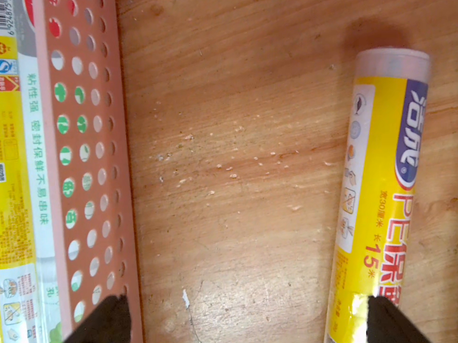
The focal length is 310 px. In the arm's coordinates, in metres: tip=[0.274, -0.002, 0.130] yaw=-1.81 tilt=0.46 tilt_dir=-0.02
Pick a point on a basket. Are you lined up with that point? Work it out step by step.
Basket: pixel (116, 156)
Where the gripper would land: (273, 215)
Error right in the picture ≈ -0.102 m
Error up in the picture ≈ 0.037 m
Picture right, in the arm's axes = (cos(yaw), sin(yaw)) = (cos(-1.81), sin(-1.81)) = (-0.237, -0.972)
Picture up, in the arm's axes = (-sin(yaw), cos(yaw)) = (0.972, -0.237)
Move = error right × picture right + error up × picture up = -0.102 × (-0.237, -0.972) + 0.037 × (0.972, -0.237) = (0.060, 0.090) m
Target = tip + move = (0.274, -0.002) + (0.060, 0.090) = (0.334, 0.088) m
Distance to move = √(0.060² + 0.090²) = 0.108 m
Lined up (within 0.02 m)? 0.108 ≥ 0.02, so no
